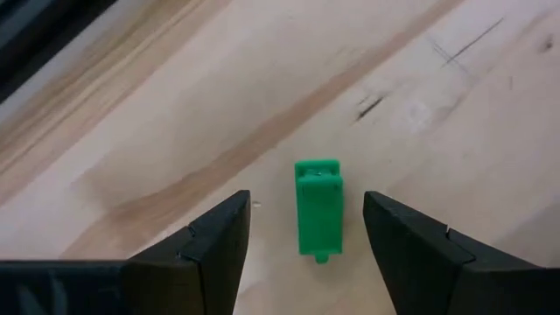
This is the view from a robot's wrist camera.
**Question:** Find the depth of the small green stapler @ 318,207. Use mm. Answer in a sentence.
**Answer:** Looking through the camera, the small green stapler @ 318,207 is about 110 mm away.

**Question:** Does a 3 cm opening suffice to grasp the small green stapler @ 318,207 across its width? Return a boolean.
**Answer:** True

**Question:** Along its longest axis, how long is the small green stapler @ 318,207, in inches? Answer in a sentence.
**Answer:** The physical length of the small green stapler @ 318,207 comes to roughly 1.7 in.

